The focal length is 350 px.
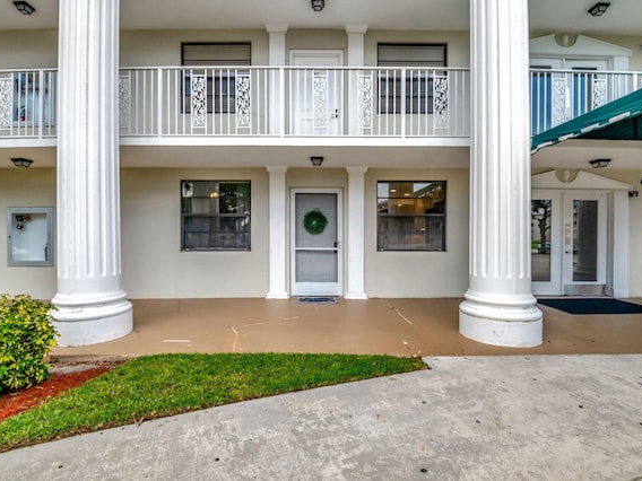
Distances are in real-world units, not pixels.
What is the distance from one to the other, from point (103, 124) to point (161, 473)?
4.49 meters

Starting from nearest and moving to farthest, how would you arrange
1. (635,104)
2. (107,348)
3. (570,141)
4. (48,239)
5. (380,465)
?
(380,465) < (635,104) < (107,348) < (570,141) < (48,239)

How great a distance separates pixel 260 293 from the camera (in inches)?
299

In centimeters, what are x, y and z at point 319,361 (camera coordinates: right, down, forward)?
(-2, 136, 393)

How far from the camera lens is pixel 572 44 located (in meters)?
7.50

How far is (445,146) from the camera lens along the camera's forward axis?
594 cm

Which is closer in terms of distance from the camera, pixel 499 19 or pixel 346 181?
pixel 499 19

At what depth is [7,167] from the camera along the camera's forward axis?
730cm

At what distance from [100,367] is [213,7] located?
256 inches

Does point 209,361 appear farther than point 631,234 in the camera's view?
No

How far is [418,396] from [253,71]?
6.78 metres

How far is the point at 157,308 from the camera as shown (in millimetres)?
6593

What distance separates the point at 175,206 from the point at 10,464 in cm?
592

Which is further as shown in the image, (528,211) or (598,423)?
(528,211)

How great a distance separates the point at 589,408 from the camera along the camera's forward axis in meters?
3.03

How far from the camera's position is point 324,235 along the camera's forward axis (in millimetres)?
7882

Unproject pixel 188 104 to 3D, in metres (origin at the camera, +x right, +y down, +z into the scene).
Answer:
(-2.79, -2.86, 7.33)

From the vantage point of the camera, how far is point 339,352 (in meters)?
4.31

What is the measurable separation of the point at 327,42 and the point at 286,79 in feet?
4.42

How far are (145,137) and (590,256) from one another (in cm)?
947

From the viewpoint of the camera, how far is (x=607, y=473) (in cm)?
221

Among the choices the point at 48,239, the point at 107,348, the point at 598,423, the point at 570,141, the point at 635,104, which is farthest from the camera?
the point at 48,239

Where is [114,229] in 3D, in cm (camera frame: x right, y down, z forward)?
(-295, -15, 498)
